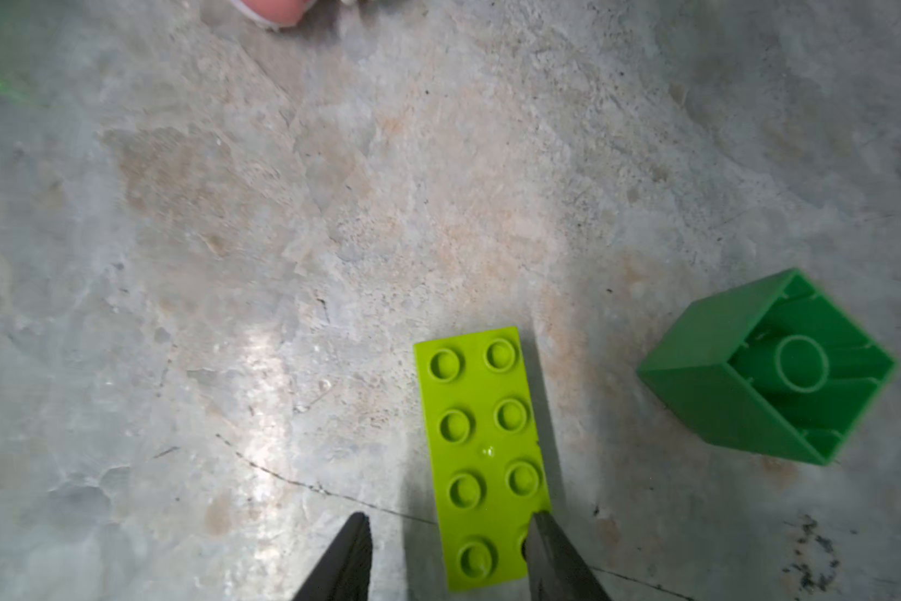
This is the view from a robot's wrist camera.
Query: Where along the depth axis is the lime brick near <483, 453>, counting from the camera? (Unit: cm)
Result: 10.4
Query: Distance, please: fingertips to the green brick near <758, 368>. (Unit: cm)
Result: 9.1
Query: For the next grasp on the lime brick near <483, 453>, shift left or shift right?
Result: right
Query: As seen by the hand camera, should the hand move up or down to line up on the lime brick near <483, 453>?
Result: up
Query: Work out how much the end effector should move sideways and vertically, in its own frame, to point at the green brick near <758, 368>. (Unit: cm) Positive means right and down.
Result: [8.1, -3.6]
